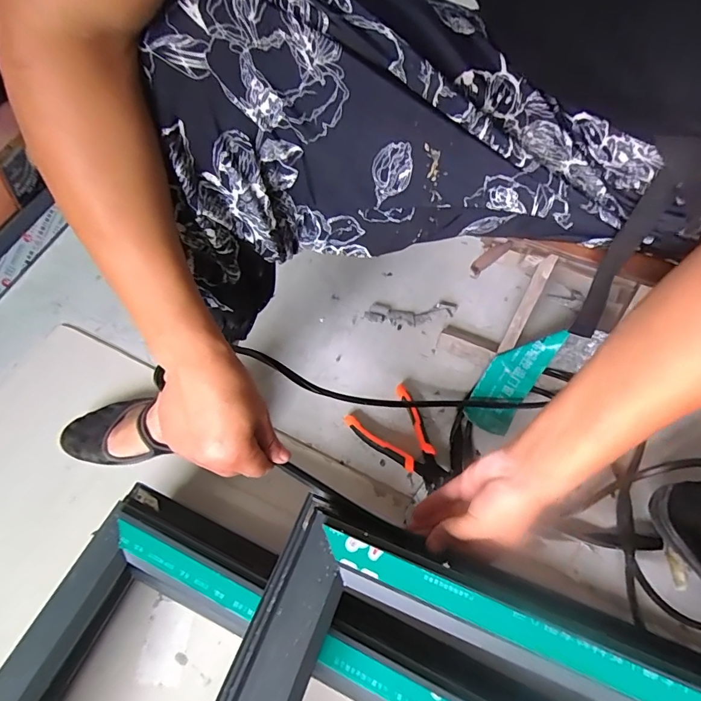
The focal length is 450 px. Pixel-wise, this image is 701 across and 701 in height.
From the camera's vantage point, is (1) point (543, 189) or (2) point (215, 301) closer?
(1) point (543, 189)

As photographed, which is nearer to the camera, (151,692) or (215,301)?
(215,301)

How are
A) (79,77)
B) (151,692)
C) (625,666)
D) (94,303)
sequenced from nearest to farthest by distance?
(79,77), (625,666), (151,692), (94,303)

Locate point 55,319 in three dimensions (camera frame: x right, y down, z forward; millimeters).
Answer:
(-498, -52, 763)

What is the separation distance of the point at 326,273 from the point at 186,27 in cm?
53.1

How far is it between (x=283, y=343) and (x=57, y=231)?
0.497 meters

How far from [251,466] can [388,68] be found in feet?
1.015

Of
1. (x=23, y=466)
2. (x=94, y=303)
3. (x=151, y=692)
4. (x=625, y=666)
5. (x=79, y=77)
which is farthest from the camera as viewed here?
(x=94, y=303)

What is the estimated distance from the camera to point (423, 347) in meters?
0.714

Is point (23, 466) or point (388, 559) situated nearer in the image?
point (388, 559)

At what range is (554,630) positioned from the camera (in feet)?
1.108

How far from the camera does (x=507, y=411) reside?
63.4cm

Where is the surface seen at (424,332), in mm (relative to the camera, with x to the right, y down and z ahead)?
(119, -30, 726)

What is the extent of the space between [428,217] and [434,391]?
1.109ft

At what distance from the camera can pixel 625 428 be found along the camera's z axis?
1.048 feet

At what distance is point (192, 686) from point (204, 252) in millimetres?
463

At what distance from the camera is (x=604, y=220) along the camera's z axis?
374 millimetres

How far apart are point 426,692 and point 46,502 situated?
1.671ft

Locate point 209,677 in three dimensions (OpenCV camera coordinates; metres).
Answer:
(-0.153, 0.356, 0.493)

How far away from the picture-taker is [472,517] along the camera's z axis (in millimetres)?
388

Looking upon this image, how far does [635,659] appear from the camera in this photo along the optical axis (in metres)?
0.331

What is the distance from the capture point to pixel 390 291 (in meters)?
0.778

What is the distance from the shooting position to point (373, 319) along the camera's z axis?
2.424ft
